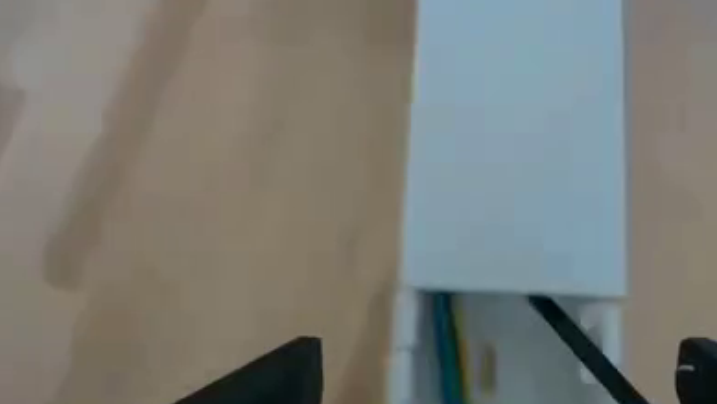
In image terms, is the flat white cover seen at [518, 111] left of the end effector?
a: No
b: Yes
a
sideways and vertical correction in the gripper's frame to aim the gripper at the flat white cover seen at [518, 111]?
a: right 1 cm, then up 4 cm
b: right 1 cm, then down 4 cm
a
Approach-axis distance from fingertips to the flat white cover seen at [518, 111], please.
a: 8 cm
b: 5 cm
b
